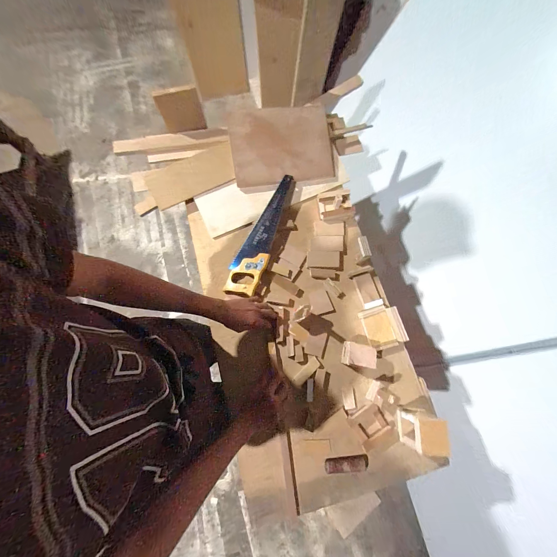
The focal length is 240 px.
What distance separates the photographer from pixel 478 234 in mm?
929

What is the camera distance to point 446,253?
39.39 inches

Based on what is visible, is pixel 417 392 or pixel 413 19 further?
pixel 413 19

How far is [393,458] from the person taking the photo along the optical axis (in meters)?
0.60

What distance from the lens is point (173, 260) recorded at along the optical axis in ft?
4.86

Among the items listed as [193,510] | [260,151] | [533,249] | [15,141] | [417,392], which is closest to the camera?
[193,510]

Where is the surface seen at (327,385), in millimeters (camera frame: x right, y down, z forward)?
(131, 286, 637)

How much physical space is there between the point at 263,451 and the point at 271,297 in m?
0.39

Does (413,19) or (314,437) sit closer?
(314,437)

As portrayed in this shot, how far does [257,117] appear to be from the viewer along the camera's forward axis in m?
0.68

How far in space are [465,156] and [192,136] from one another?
1.01 m

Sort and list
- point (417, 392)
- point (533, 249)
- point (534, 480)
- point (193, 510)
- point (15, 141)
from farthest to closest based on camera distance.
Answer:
point (15, 141)
point (534, 480)
point (533, 249)
point (417, 392)
point (193, 510)

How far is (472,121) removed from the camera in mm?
893

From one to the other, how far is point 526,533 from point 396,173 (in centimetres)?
162.9

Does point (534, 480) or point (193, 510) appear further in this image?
point (534, 480)

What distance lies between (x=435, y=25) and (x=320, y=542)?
2.23m

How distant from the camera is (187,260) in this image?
4.882 ft

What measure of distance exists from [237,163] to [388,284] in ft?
2.89

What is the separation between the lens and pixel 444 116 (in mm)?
937

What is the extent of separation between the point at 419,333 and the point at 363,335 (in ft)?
1.93

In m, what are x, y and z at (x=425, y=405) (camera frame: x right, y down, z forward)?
(0.383, 0.330, 0.620)

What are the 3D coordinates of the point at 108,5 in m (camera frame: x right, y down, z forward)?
(-1.002, -1.610, 1.402)

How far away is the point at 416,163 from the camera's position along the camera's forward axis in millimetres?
1036
